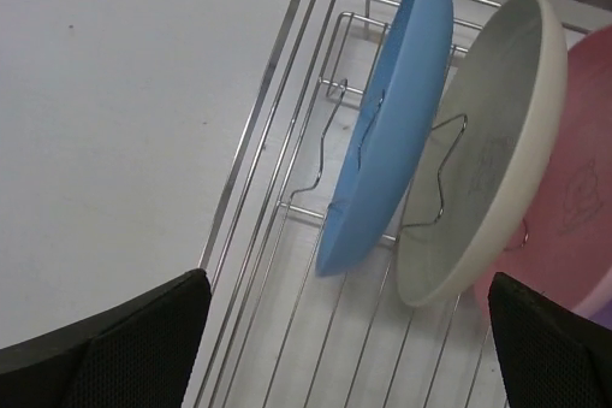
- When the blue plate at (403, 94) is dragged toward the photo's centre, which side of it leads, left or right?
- Left.
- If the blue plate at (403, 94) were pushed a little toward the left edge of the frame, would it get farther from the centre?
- No.
